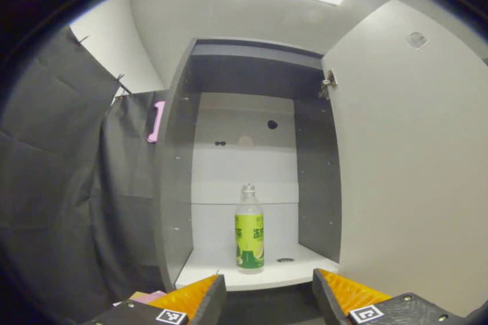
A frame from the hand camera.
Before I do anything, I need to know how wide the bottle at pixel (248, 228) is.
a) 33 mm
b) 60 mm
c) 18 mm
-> b)
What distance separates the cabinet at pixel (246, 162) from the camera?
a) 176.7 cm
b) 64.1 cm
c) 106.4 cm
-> b)
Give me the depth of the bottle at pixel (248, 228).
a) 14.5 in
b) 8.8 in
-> a)
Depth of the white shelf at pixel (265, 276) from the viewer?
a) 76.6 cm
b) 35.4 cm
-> b)
